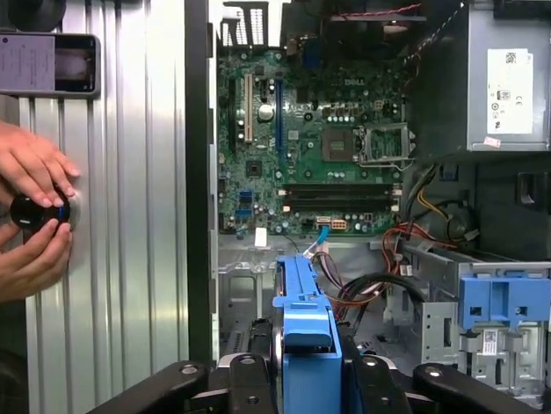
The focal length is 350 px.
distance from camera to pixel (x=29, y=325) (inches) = 18.9
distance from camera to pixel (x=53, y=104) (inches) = 18.6
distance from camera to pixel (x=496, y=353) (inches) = 12.8
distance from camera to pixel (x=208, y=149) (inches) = 12.1
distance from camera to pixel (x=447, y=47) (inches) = 14.0
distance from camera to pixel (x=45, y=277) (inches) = 17.8
